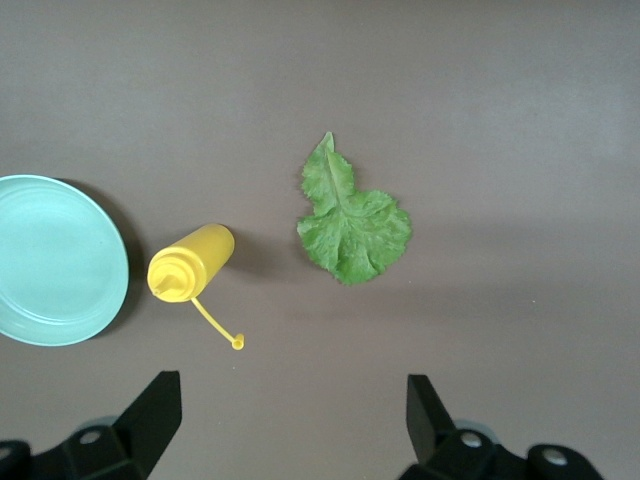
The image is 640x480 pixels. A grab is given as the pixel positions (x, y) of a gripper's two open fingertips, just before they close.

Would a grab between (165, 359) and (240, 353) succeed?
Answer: No

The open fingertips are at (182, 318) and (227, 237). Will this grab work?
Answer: Yes

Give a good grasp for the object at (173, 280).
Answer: [[139, 289], [235, 287]]

